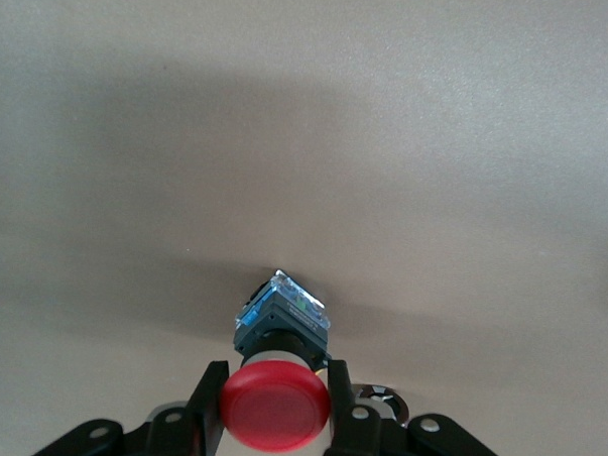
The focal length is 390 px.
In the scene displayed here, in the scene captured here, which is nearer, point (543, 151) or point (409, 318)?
point (543, 151)

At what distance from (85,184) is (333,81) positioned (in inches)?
4.86

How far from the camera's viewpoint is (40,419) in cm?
22.6

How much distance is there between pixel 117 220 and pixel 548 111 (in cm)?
20.2

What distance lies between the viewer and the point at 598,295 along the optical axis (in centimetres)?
19.4

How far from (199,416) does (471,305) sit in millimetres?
142

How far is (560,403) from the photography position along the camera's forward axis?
0.215 metres

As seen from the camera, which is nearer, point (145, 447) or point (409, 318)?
point (145, 447)

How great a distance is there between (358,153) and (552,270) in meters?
0.113

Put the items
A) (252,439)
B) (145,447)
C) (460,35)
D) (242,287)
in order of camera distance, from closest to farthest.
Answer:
(145,447) < (252,439) < (460,35) < (242,287)

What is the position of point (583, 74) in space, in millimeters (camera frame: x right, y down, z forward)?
(117, -64, 163)

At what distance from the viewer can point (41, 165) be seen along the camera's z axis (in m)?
0.180

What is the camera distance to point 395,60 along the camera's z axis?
0.536 ft

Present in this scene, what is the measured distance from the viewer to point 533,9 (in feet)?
0.514

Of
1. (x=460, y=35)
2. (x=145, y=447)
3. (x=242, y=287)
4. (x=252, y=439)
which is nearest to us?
(x=145, y=447)

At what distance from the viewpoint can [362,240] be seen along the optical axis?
18.8 cm

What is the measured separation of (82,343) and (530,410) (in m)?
0.252

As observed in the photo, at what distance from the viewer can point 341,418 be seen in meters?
0.115

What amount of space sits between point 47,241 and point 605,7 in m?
0.266

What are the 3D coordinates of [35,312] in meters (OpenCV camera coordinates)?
(-0.142, 0.045, 0.204)

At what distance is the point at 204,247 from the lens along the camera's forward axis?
191mm

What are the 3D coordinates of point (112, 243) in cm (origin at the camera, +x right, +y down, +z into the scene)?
(-9.4, 0.8, 19.1)

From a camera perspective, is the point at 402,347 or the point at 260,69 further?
the point at 402,347
